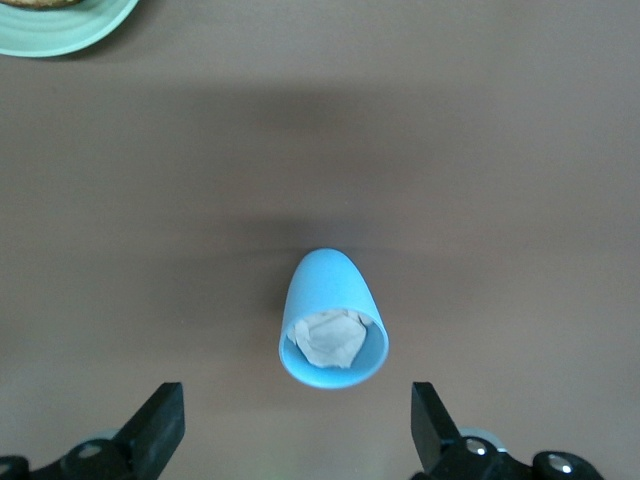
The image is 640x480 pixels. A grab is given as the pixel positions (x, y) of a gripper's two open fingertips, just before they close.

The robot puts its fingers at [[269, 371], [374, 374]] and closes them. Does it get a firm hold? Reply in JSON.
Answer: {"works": false, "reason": "slips"}

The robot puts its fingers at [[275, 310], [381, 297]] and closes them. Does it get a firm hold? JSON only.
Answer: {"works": true}

